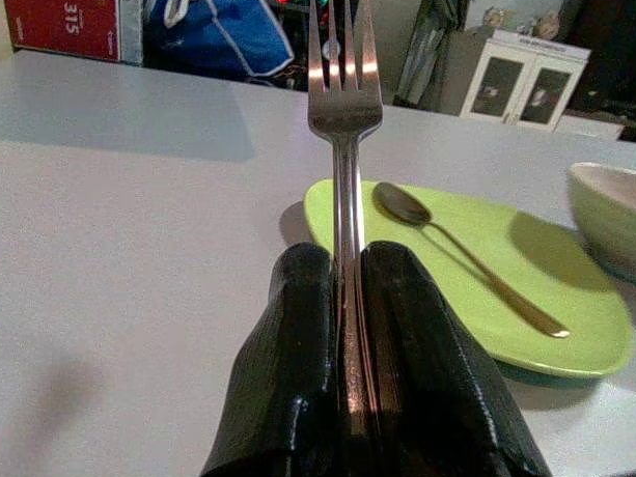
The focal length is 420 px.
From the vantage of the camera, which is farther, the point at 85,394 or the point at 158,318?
the point at 158,318

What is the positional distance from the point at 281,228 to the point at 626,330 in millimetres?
220

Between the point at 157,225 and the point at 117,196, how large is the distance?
47 millimetres

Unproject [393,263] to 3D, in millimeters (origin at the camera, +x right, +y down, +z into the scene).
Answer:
(15, 5, 84)

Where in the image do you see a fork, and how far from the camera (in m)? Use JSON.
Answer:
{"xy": [343, 108], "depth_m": 0.133}

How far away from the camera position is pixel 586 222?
34.1 centimetres

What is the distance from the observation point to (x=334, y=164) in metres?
0.125

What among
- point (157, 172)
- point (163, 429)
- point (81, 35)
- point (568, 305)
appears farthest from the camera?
point (81, 35)

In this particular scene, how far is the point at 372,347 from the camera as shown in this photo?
7.2 centimetres

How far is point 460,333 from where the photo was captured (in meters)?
0.067

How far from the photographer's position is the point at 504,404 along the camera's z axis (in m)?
0.061

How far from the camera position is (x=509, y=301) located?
258mm

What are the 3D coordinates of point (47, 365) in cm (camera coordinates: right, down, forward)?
(-10.5, 4.9, 16.3)

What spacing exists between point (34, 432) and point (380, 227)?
0.235 m

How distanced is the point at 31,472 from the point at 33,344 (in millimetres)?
56

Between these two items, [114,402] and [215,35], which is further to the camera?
[215,35]

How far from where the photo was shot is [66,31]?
2.181 ft

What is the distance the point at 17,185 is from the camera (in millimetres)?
277
